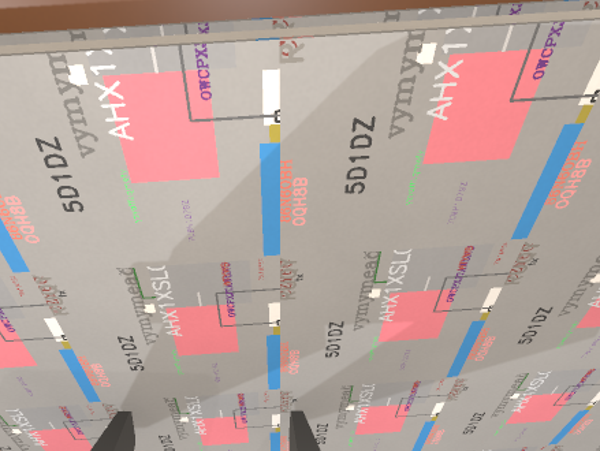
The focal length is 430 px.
- range to the book at (282, 235): 8.4 cm
- Euclidean distance the book at (282, 235) to the surface at (592, 422): 14.0 cm
- the surface at (207, 351) depth from viewpoint: 10.3 cm
